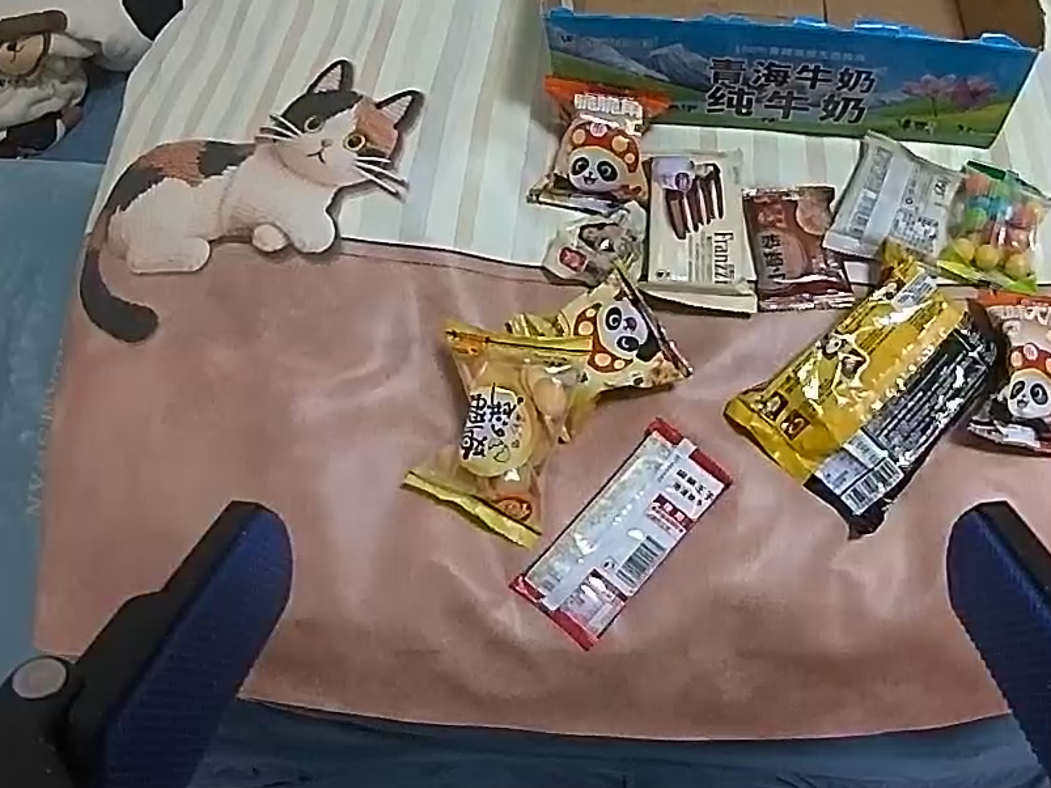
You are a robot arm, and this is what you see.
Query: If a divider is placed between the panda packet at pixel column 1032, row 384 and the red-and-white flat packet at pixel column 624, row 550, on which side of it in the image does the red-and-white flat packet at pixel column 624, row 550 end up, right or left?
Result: Left.
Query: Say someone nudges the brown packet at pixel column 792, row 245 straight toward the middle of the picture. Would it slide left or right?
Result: Left.
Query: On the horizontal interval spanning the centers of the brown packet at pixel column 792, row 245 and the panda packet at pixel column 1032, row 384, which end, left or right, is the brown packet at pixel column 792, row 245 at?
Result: Left.
